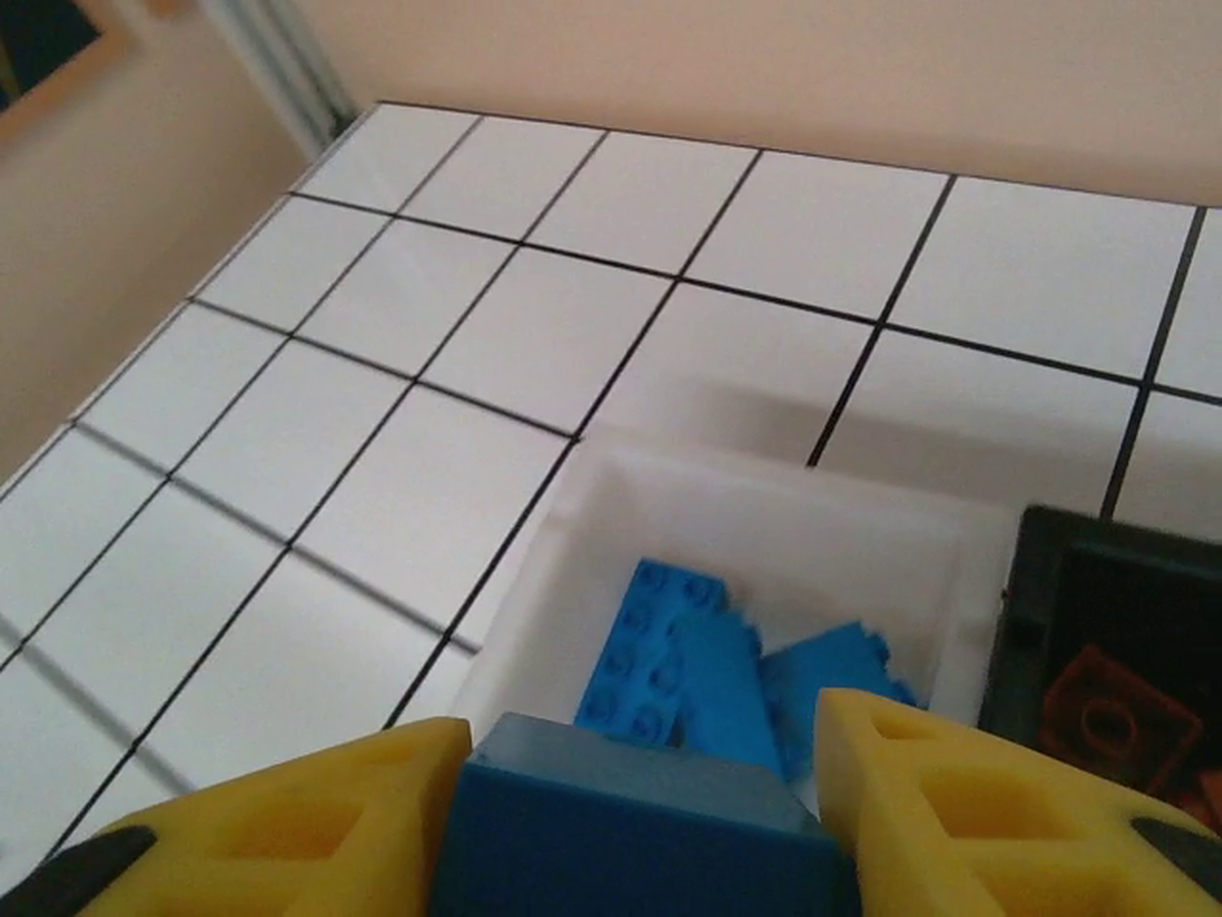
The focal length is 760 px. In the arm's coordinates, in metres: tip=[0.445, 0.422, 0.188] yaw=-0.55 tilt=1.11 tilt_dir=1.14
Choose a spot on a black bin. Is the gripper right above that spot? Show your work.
Black bin: pixel (1041, 554)
Spot straight below the gripper: (627, 745)
Offset right in the picture ≈ 0.080 m
Offset up in the picture ≈ 0.059 m
Picture right, in the arm's axes = (cos(yaw), sin(yaw)) = (cos(-0.55), sin(-0.55)) = (0.853, -0.523)
Picture up, in the arm's axes = (-sin(yaw), cos(yaw)) = (0.523, 0.853)
Move = offset right × picture right + offset up × picture up = 0.080 × (0.853, -0.523) + 0.059 × (0.523, 0.853) = (0.099, 0.008) m
Target = tip + move = (0.445, 0.422) + (0.099, 0.008) = (0.544, 0.430) m
Distance to move = √(0.099² + 0.008²) = 0.099 m
Lined up (within 0.02 m)? 0.099 ≥ 0.02, so no
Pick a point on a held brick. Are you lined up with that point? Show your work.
Held brick: pixel (640, 833)
Spot straight below the gripper: (627, 745)
Offset right in the picture ≈ 0.006 m
Offset up in the picture ≈ -0.013 m
Picture right, in the arm's axes = (cos(yaw), sin(yaw)) = (cos(-0.55), sin(-0.55)) = (0.853, -0.523)
Picture up, in the arm's axes = (-sin(yaw), cos(yaw)) = (0.523, 0.853)
Move = offset right × picture right + offset up × picture up = 0.006 × (0.853, -0.523) + (-0.013) × (0.523, 0.853) = (-0.002, -0.014) m
Target = tip + move = (0.445, 0.422) + (-0.002, -0.014) = (0.443, 0.408) m
Distance to move = √((-0.002)² + (-0.014)²) = 0.014 m
Lined up (within 0.02 m)? 0.014 < 0.02, so yes
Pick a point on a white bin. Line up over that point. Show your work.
White bin: pixel (764, 509)
Spot straight below the gripper: (627, 745)
Offset right in the picture ≈ 0.019 m
Offset up in the picture ≈ 0.091 m
Picture right, in the arm's axes = (cos(yaw), sin(yaw)) = (cos(-0.55), sin(-0.55)) = (0.853, -0.523)
Picture up, in the arm's axes = (-sin(yaw), cos(yaw)) = (0.523, 0.853)
Move = offset right × picture right + offset up × picture up = 0.019 × (0.853, -0.523) + 0.091 × (0.523, 0.853) = (0.064, 0.068) m
Target = tip + move = (0.445, 0.422) + (0.064, 0.068) = (0.509, 0.490) m
Distance to move = √(0.064² + 0.068²) = 0.093 m
Lined up before moving (within 0.02 m)? 0.093 ≥ 0.02, so no
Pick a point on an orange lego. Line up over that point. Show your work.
Orange lego: pixel (1108, 717)
Spot straight below the gripper: (627, 745)
Offset right in the picture ≈ 0.100 m
Offset up in the picture ≈ 0.036 m
Picture right, in the arm's axes = (cos(yaw), sin(yaw)) = (cos(-0.55), sin(-0.55)) = (0.853, -0.523)
Picture up, in the arm's axes = (-sin(yaw), cos(yaw)) = (0.523, 0.853)
Move = offset right × picture right + offset up × picture up = 0.100 × (0.853, -0.523) + 0.036 × (0.523, 0.853) = (0.104, -0.022) m
Target = tip + move = (0.445, 0.422) + (0.104, -0.022) = (0.549, 0.400) m
Distance to move = √(0.104² + (-0.022)²) = 0.106 m
Lined up before moving (within 0.02 m)? 0.106 ≥ 0.02, so no
